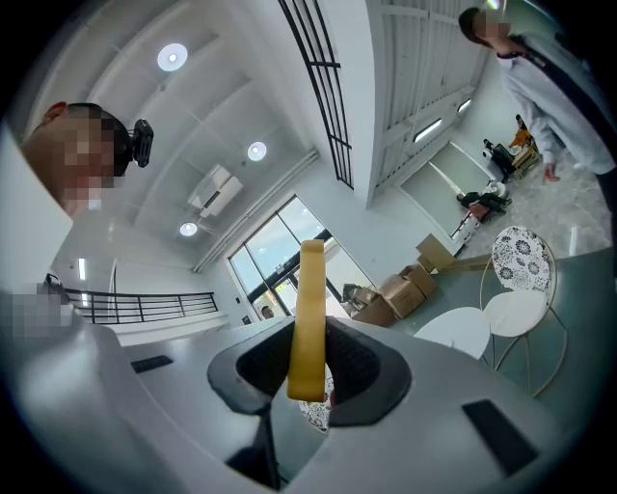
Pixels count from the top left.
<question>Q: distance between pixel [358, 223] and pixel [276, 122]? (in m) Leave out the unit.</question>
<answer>3.882</answer>
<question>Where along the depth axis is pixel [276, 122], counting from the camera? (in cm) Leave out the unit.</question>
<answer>354.5</answer>
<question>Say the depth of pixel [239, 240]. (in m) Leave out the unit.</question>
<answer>4.700</answer>
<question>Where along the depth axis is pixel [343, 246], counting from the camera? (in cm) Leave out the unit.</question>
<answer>380.5</answer>
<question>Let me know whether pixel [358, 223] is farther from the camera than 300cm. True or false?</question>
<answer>true</answer>
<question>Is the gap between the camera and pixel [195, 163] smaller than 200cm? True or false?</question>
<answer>false</answer>
